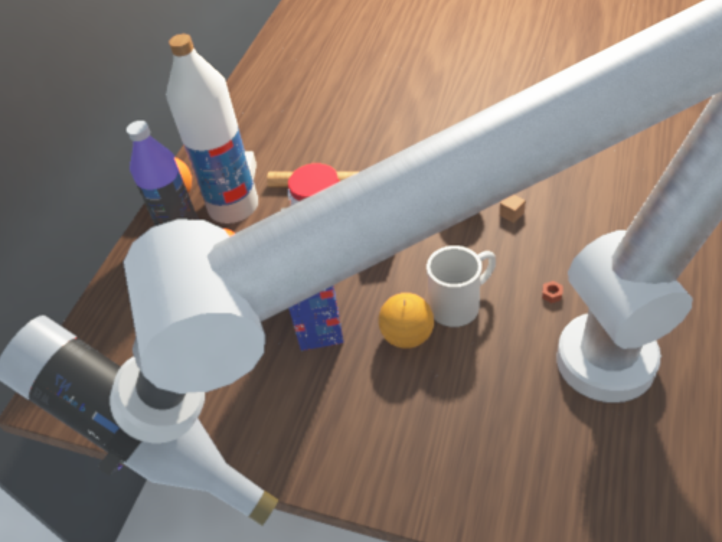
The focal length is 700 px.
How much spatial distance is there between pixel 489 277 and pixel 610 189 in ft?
0.914

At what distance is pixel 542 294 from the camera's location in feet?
3.257

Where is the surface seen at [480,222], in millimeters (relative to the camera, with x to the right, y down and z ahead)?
(185, -74, 1106)

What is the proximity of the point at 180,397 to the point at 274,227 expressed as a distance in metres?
0.196

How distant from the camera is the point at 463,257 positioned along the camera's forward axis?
3.174ft

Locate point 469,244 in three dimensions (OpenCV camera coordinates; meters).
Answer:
(0.163, -0.040, 1.079)

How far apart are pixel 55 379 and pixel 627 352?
2.077 ft

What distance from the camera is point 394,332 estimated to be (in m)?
0.923

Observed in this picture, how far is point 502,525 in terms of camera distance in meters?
0.796

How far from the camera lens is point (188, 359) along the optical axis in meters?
0.496

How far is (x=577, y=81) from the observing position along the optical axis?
1.751 ft

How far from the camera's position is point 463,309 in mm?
954

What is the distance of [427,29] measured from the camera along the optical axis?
4.859 feet

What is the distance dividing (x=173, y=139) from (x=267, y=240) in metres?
1.134

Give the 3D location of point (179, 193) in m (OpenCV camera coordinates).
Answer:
(-0.279, -0.118, 1.068)

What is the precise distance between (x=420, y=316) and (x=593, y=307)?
0.218 m

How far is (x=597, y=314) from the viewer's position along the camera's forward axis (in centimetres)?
80.0
